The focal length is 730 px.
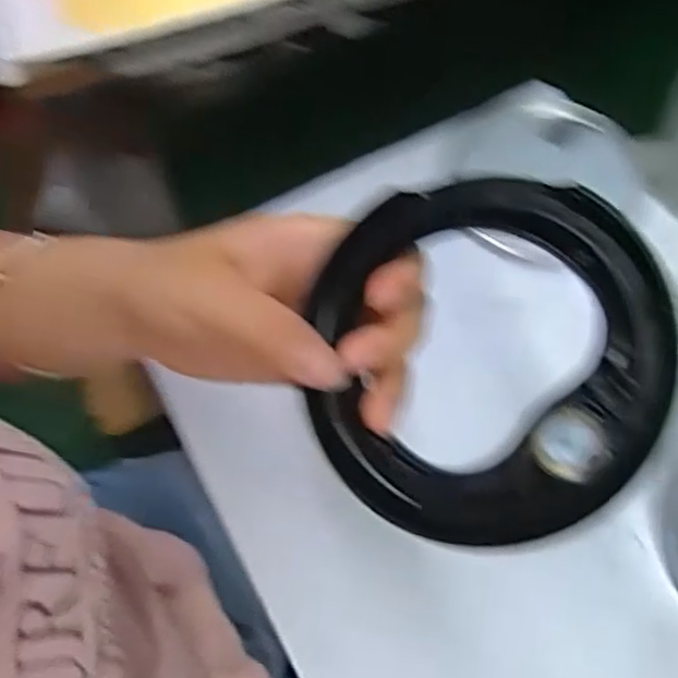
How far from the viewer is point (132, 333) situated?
318 millimetres

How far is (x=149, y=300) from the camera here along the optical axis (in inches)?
11.26

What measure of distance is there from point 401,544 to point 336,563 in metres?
0.036

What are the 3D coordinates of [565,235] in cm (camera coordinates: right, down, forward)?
(7.9, -3.5, 24.1)

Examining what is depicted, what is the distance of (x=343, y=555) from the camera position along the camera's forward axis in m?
0.391

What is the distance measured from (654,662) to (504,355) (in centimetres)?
18.9

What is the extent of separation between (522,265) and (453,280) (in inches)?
1.75

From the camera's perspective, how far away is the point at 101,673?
28.4 centimetres

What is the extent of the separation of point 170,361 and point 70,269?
60 millimetres

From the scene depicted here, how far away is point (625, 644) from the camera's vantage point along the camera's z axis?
1.140ft

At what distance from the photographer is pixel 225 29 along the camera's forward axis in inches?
16.91

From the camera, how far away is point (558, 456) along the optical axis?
0.247m

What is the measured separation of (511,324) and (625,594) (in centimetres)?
17.2

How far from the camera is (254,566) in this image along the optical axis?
1.306 ft

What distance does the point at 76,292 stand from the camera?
0.334 m

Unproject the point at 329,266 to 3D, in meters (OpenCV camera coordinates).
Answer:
(-0.001, -0.026, 0.268)

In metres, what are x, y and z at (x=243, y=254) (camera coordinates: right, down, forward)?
(-0.032, -0.030, 0.279)

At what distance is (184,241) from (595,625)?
270 millimetres
